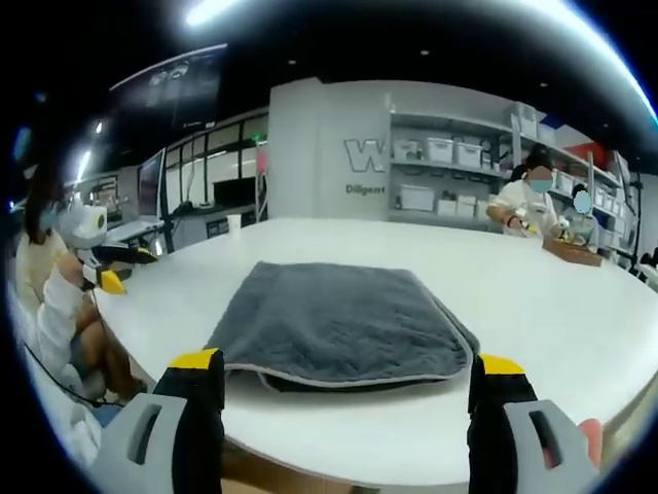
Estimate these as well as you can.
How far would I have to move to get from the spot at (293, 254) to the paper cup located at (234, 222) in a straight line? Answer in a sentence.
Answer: From the spot at (293, 254) to the paper cup located at (234, 222) it is 18.4 inches.
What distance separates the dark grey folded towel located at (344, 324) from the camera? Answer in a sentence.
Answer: The distance between the lens and the dark grey folded towel located at (344, 324) is 11.6 inches.
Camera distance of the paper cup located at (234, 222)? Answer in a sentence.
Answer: In camera coordinates, the paper cup located at (234, 222) has a depth of 35.6 inches.
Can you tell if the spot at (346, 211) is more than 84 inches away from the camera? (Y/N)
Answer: Y
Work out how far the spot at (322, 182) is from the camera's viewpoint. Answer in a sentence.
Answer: Relative to the camera, the spot at (322, 182) sits at a depth of 111.4 inches.
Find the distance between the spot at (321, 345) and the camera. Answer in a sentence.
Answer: The spot at (321, 345) appears at a camera distance of 9.9 inches.
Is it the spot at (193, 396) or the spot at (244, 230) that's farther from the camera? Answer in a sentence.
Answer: Of the spot at (193, 396) and the spot at (244, 230), the more distant from the viewpoint is the spot at (244, 230).
